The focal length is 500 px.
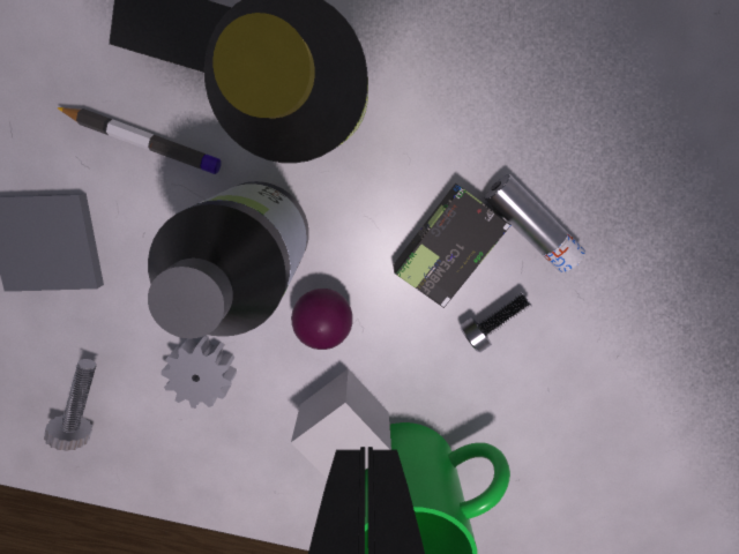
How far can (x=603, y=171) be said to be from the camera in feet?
1.046

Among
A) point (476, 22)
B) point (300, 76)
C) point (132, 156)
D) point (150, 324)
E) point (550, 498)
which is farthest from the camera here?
point (550, 498)

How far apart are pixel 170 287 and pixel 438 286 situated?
17.2cm

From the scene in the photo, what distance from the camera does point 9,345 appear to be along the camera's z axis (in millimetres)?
353

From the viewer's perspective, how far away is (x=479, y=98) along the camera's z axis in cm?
30.6

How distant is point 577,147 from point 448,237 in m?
0.099

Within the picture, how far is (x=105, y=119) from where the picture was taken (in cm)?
30.2

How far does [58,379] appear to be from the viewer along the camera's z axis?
1.184 feet

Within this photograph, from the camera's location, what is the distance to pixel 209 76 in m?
0.195

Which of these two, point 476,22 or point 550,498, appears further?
point 550,498

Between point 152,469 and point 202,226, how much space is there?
252 millimetres

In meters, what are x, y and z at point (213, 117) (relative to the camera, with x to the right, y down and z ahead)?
(-0.096, -0.098, 0.309)

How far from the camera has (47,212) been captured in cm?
31.7

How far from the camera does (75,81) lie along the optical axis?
0.303m

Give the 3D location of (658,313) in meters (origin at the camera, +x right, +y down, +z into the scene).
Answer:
(0.199, 0.025, 0.347)

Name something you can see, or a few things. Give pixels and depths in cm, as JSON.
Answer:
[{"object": "bolt", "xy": [484, 328], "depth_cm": 33.3}, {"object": "bottle", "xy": [225, 261], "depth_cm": 21.3}, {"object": "battery", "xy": [535, 224], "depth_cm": 30.7}, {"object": "cube", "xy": [341, 423], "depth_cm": 31.9}, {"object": "mug", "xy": [442, 487], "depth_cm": 31.3}, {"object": "ball", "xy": [321, 319], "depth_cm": 30.6}]

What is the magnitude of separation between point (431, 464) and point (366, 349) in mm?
87

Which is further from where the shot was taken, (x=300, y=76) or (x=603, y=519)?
(x=603, y=519)
